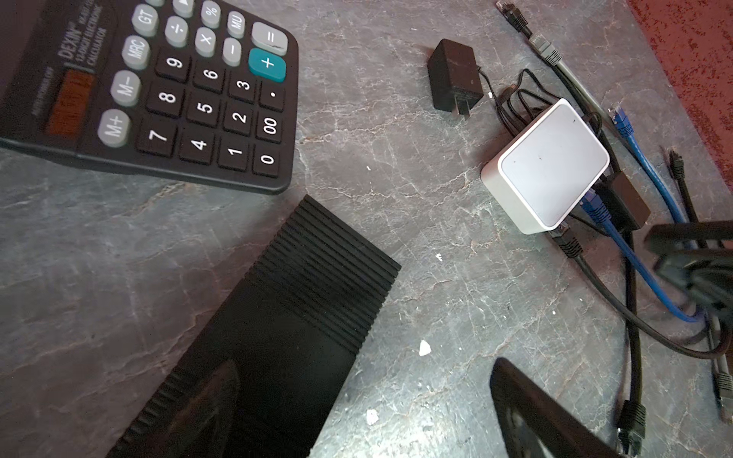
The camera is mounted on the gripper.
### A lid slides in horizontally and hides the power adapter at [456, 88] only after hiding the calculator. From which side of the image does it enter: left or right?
left

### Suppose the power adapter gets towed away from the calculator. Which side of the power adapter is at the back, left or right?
left

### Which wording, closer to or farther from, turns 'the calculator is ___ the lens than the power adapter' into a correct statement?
closer to

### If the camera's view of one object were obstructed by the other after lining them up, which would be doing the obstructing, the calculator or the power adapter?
the calculator

